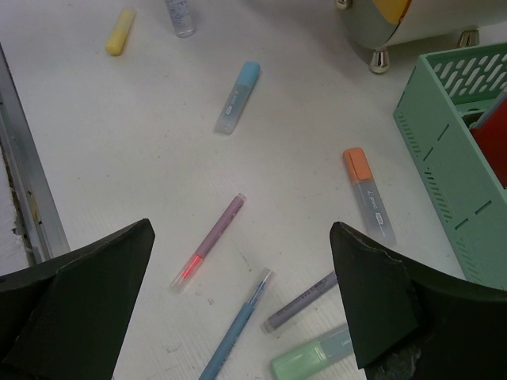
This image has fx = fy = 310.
Q: If the image were rotated 180 degrees in its own plane, which side of the green highlighter at (313,356) would the pink pen at (210,240) be on, right or left?
A: Right.
Q: Which side of the frame, right or left, would you cut away to lose the green highlighter at (313,356) while keeping the pink pen at (210,240)?
A: Right.
